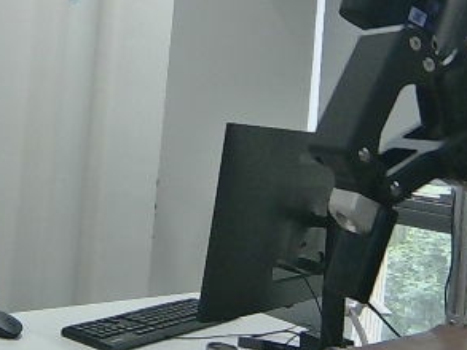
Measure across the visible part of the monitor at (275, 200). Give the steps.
Actual size ≈ 31.7 cm
Edge pixels: (259, 311), (287, 129)
Size in the image = √((287 − 259)² + (311 − 129)²) = 184 px
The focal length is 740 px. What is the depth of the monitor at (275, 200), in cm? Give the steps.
Depth = focal length × actual size ÷ size in the image = 740 × 31.7 ÷ 184 = 127.5 cm
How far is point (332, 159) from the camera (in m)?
0.30
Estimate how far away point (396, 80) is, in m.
0.29
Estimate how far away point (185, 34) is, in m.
2.63
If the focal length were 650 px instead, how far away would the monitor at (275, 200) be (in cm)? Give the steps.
Depth = focal length × actual size ÷ size in the image = 650 × 31.7 ÷ 184 = 112.0 cm
